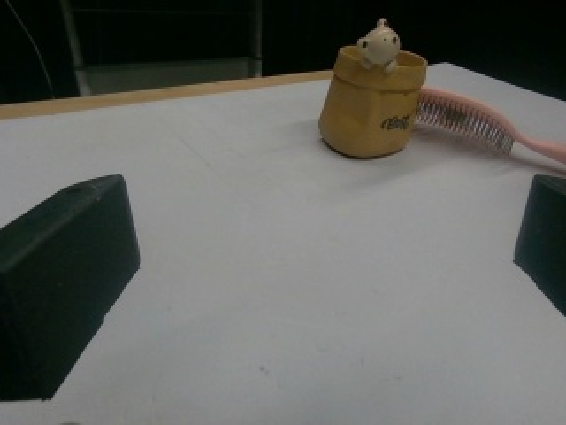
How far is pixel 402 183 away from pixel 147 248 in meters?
0.194

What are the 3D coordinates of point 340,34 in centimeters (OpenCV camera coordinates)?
(35.3, -108.7, 232.2)

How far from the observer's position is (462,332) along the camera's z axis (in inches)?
7.15

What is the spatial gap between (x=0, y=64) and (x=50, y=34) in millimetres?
195

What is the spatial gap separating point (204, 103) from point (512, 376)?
0.368 m

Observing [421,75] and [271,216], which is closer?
[271,216]

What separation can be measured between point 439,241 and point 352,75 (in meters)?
0.146

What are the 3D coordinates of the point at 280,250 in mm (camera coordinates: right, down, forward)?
(-1, 22, 225)

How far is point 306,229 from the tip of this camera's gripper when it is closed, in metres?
0.137

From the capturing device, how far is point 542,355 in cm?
17.3

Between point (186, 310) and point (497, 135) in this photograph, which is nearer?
point (186, 310)

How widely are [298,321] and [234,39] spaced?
1762 millimetres

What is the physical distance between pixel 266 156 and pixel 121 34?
1.475 m

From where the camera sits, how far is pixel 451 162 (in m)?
0.342

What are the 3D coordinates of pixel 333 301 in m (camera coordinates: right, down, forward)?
(0.026, 0.045, 0.194)

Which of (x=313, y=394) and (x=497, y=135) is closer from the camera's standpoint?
(x=313, y=394)

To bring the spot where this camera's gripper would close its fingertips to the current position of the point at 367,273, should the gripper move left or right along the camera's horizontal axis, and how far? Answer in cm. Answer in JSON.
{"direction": "right", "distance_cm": 3.5}

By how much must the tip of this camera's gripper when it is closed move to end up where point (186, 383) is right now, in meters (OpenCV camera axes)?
(-0.050, 0.072, 0.048)

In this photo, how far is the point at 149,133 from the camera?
1.135 feet

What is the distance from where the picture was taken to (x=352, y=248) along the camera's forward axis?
22.9 cm

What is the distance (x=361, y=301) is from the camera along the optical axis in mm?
195

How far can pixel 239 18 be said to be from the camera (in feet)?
5.529

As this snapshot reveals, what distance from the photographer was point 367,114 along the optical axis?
304 millimetres

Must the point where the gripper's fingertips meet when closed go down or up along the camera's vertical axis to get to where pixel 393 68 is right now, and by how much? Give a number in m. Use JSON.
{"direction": "up", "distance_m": 0.105}

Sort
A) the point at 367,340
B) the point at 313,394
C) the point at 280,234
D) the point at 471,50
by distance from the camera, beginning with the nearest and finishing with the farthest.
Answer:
the point at 313,394, the point at 367,340, the point at 280,234, the point at 471,50

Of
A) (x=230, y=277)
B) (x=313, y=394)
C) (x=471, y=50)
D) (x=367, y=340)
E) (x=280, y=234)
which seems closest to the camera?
(x=313, y=394)

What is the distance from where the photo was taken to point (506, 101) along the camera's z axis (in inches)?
19.92
